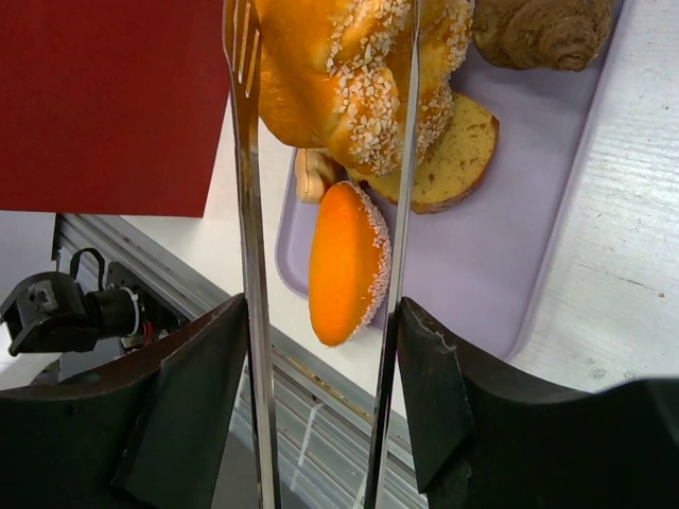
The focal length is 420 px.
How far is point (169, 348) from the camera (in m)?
0.095
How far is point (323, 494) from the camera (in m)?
0.377
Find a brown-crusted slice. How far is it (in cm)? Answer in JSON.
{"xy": [456, 159], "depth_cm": 25.9}
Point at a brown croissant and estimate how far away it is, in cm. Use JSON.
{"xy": [541, 32], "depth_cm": 19.2}
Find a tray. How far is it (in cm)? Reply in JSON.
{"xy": [530, 255], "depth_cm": 25.6}
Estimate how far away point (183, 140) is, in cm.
41.9
